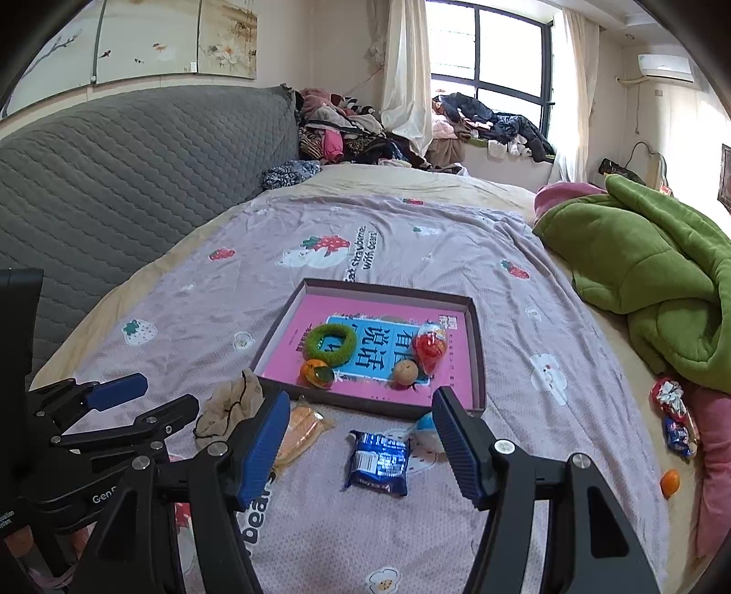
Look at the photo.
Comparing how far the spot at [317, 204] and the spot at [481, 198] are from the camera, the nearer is the spot at [317, 204].
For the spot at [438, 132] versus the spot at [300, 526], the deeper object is the spot at [438, 132].
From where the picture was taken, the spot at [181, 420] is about 138 millimeters away.
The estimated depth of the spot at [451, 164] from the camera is 2235 millimeters.
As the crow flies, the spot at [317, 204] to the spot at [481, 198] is 697 millimeters.
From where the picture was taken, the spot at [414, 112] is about 1851 millimeters away.
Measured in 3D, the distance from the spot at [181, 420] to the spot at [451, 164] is 2746 millimeters.
